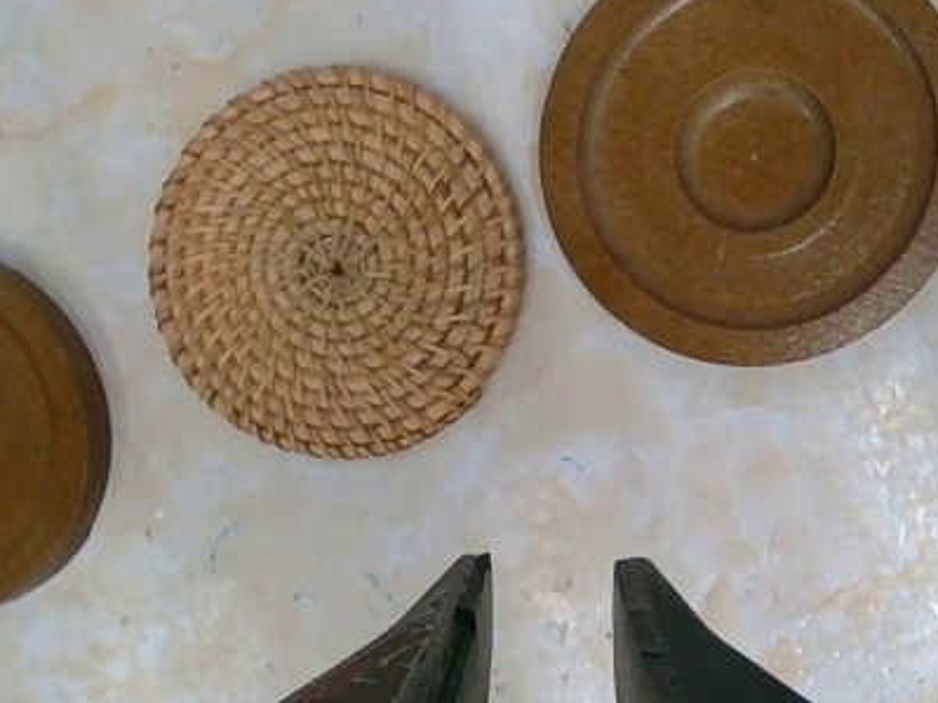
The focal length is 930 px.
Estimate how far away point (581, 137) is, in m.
0.236
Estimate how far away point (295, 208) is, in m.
0.252
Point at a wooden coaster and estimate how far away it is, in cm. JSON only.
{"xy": [760, 135], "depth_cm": 23.6}
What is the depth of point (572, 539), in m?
0.258
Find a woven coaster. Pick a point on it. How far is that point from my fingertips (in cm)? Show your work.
Where the fingertips would meet: pixel (552, 575), depth ≈ 14.9 cm
Woven coaster: pixel (337, 243), depth ≈ 25.1 cm
Ahead = object depth - fingertip depth = 25.1 - 14.9 = 10.2 cm
Right of the fingertips ≈ -6.1 cm
Down from the fingertips ≈ -7.7 cm
Distance = √(ahead² + right² + down²) = √(10.2² + (-6.1)² + (-7.7)²) = 14.2 cm
